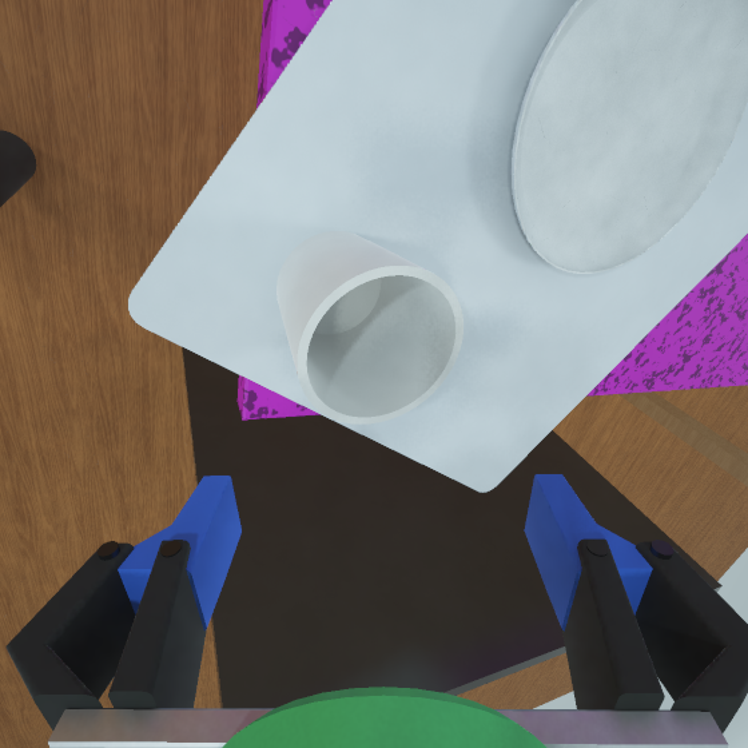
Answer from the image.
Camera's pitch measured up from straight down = 40 degrees
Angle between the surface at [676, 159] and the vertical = 90 degrees
